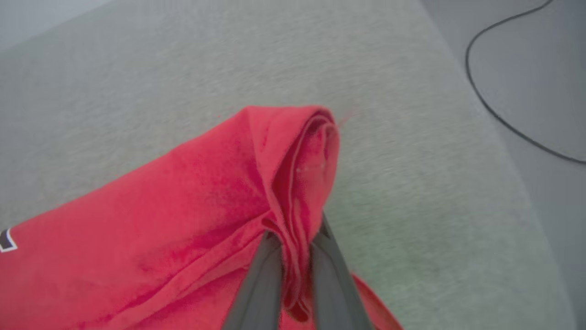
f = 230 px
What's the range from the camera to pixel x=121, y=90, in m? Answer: 0.236
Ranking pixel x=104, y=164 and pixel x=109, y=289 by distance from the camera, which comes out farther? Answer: pixel x=104, y=164
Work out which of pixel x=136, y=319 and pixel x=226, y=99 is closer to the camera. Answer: pixel x=136, y=319
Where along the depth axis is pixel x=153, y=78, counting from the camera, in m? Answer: 0.234
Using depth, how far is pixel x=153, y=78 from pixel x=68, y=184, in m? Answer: 0.131
